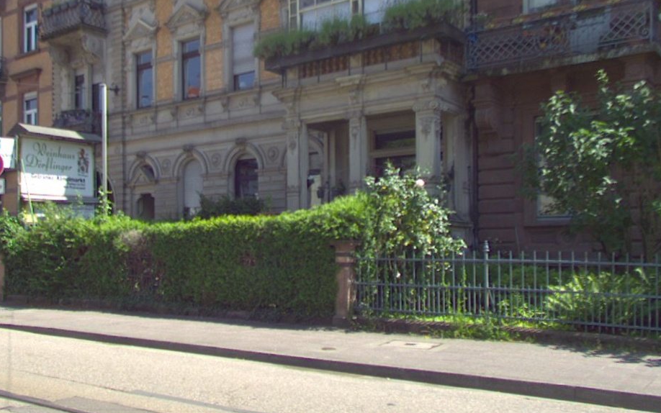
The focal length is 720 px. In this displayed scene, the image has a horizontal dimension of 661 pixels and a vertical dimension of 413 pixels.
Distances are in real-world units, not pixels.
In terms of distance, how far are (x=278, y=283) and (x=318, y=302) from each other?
0.91 meters

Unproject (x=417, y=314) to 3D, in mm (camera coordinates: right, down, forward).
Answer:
(1386, 1708, 12007)

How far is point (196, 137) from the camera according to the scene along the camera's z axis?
22.5 meters

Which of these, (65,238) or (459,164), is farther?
(459,164)

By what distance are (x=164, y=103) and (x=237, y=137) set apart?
338 cm

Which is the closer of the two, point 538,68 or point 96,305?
point 96,305

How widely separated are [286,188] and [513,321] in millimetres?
8252

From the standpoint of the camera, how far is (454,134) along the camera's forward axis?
1759cm

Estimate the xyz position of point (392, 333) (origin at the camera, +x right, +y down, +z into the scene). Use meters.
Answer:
(0.92, 1.91, 11.30)

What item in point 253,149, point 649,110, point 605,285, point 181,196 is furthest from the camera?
point 181,196

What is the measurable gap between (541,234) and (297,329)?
7582 millimetres

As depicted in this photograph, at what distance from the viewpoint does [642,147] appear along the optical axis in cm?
1164

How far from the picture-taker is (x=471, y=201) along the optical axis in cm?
1770

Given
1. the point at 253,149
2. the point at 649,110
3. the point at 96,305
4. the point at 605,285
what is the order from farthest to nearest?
the point at 253,149
the point at 96,305
the point at 649,110
the point at 605,285

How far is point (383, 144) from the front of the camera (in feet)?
62.2

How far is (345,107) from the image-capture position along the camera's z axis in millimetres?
17260

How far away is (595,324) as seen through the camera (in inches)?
422

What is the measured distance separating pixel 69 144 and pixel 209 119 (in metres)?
4.40

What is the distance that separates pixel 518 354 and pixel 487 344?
90cm

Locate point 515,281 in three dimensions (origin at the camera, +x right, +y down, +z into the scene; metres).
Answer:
(2.94, 1.19, 12.22)

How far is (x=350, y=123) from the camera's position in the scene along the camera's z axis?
17.2 meters

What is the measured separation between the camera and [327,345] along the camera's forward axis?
33.7 ft

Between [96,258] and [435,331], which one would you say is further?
[96,258]
